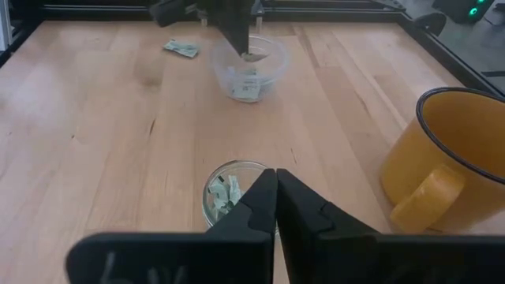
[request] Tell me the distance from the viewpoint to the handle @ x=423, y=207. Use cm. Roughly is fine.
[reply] I'd say 19 centimetres.
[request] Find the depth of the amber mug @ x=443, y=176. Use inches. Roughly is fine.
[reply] The depth is 7 inches.
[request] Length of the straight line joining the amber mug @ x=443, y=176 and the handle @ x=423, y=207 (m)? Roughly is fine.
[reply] It comes to 0.03 metres.
